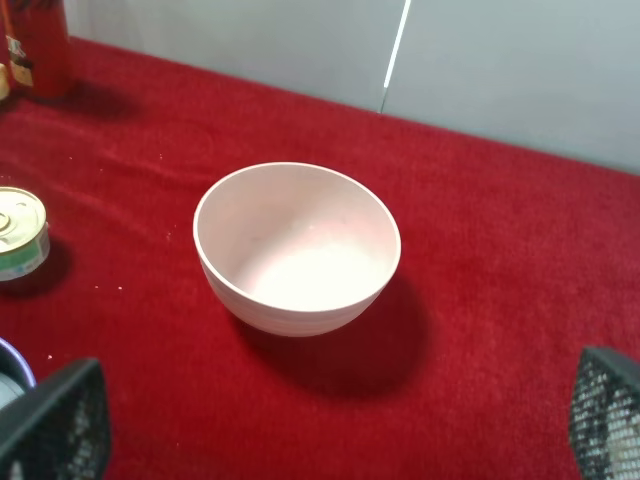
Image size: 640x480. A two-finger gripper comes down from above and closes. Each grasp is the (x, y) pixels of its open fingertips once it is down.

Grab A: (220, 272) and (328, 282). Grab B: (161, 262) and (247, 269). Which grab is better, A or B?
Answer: B

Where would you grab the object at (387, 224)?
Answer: [[283, 367], [286, 300]]

